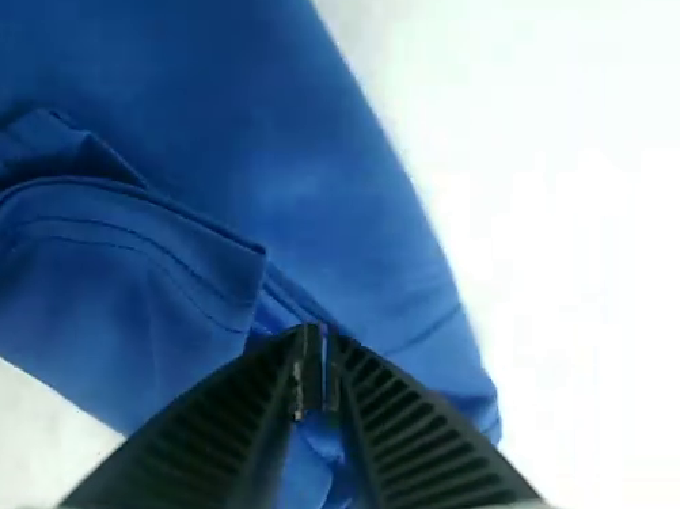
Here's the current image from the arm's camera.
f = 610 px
How far is the point at (327, 110) from the point at (641, 483)? I need it in cm. Reply in plain English.
Roughly 16.7cm in a straight line.
distance from camera to the point at (441, 344)? I need it in cm. Reply in plain English.
18.0cm, roughly.
Camera distance of the point at (57, 110)? I need it in cm. Reply in plain English.
15.5cm or so.
Find the depth of the point at (641, 483). I need it in cm. Reply in plain English.
21.0cm from the camera.
Please tell me the depth of the point at (424, 182) as seen from the camera. I need it in cm. Reply in plain English.
Roughly 17.3cm.
Depth estimate for the point at (327, 110), please. I need it in cm. Reply in plain English.
I'd say 15.8cm.
Estimate the camera's range to the point at (258, 202). I need it in cm. Reply in plain English.
Looks like 16.3cm.
